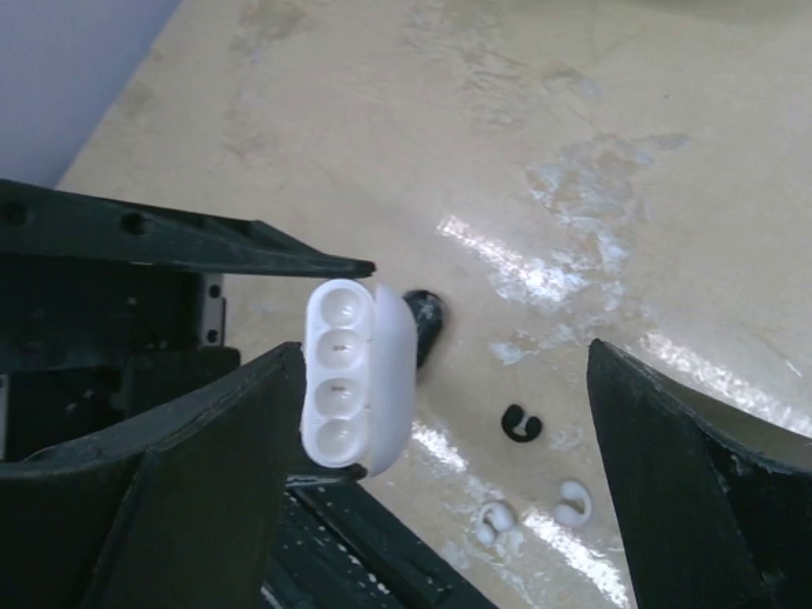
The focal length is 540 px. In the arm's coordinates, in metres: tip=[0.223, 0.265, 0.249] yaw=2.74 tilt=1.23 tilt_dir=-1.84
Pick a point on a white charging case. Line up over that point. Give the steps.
White charging case: pixel (361, 335)
Where the gripper would land: (572, 421)
Error right in the image ~ -0.039 m
Error up in the image ~ 0.014 m
Image right, in the arm's axes = (cos(yaw), sin(yaw)) = (cos(2.74), sin(2.74)) = (-0.920, 0.391)
Image up, in the arm's axes = (-sin(yaw), cos(yaw)) = (-0.391, -0.920)
Move = error right * image right + error up * image up = -0.039 * (-0.920, 0.391) + 0.014 * (-0.391, -0.920) = (0.030, -0.028) m
Goal = tip + move = (0.223, 0.265) + (0.030, -0.028) = (0.253, 0.237) m
Distance to move = sqrt(0.030**2 + (-0.028)**2) = 0.041 m
Lined up to begin with (within 0.02 m)? 0.041 >= 0.02, so no
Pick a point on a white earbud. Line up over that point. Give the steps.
White earbud: pixel (574, 512)
Where the gripper would land: (572, 421)
Error right in the image ~ -0.002 m
Error up in the image ~ -0.056 m
Image right, in the arm's axes = (cos(yaw), sin(yaw)) = (cos(2.74), sin(2.74)) = (-0.920, 0.391)
Image up, in the arm's axes = (-sin(yaw), cos(yaw)) = (-0.391, -0.920)
Move = error right * image right + error up * image up = -0.002 * (-0.920, 0.391) + (-0.056) * (-0.391, -0.920) = (0.024, 0.051) m
Goal = tip + move = (0.223, 0.265) + (0.024, 0.051) = (0.247, 0.316) m
Distance to move = sqrt(0.024**2 + 0.051**2) = 0.056 m
Lined up to begin with (within 0.02 m)? 0.056 >= 0.02, so no
